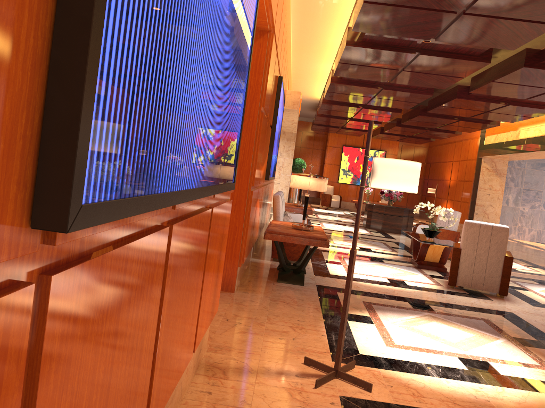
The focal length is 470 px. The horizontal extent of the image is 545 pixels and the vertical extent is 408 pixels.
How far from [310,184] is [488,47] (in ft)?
10.3

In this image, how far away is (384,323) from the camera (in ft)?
14.3

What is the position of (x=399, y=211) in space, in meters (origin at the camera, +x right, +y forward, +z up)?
(3.50, 13.00, -0.72)

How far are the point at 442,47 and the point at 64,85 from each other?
702 cm

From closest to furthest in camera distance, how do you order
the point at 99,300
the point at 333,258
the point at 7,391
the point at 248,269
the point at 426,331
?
1. the point at 7,391
2. the point at 99,300
3. the point at 426,331
4. the point at 248,269
5. the point at 333,258

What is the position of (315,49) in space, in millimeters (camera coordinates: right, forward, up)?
(984, 10826, 3128)

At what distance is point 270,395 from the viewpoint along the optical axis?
267 centimetres

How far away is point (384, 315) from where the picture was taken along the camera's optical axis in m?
4.64

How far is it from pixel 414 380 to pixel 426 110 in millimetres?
10635

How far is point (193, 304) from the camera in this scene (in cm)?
218

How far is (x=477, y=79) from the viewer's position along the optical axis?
8779 millimetres

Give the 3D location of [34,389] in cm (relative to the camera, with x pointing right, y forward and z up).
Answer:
(-40, 79, -34)

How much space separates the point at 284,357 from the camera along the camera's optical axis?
3.25 m

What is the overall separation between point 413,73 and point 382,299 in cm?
456

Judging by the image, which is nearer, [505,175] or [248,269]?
[248,269]

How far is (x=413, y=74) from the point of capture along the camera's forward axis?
8273 mm

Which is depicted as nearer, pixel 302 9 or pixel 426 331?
pixel 426 331

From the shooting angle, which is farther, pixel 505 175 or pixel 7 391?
pixel 505 175

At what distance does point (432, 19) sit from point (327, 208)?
587 inches

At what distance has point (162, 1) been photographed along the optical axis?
1.00 meters

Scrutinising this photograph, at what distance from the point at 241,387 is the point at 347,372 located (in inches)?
31.3

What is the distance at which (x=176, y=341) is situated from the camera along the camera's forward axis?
191 centimetres

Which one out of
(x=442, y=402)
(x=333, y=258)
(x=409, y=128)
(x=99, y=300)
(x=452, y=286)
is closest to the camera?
(x=99, y=300)
